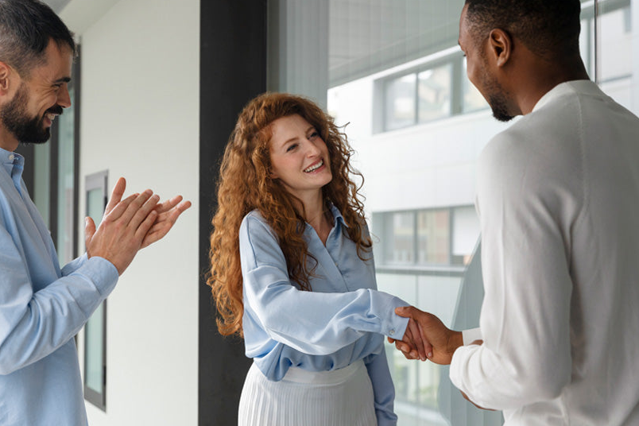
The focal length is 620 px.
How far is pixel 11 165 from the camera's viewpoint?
140 cm

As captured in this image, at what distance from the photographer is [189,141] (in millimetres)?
3262

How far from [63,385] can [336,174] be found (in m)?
1.09

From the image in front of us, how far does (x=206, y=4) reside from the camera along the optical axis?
10.3 ft

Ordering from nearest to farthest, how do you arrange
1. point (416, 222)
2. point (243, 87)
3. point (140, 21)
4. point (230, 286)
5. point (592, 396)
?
point (592, 396) < point (230, 286) < point (416, 222) < point (243, 87) < point (140, 21)

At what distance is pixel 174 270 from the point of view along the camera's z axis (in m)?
3.48

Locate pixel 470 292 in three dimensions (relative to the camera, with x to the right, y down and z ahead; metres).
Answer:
(0.51, 0.27, 2.12)

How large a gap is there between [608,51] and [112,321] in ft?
12.4

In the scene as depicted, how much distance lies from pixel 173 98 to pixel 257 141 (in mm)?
1688

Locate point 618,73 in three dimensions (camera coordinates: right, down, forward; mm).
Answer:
(830, -387, 1728)

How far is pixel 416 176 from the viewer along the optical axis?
236 cm

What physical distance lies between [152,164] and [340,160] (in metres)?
2.00

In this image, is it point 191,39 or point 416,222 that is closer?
point 416,222

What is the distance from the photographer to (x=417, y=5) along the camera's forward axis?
2403 mm

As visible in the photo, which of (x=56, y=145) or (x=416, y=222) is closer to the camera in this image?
(x=416, y=222)

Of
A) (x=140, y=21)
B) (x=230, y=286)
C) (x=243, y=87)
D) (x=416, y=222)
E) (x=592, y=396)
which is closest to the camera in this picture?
(x=592, y=396)

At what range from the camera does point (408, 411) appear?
7.90 ft

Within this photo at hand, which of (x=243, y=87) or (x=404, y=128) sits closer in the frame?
(x=404, y=128)

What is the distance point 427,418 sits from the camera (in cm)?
232

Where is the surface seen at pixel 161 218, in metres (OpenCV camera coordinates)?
(-0.40, 0.02, 1.56)

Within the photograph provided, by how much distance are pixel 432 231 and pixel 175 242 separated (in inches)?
67.3

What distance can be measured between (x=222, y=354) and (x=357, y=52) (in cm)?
162

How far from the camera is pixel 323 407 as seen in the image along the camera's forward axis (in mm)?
1719
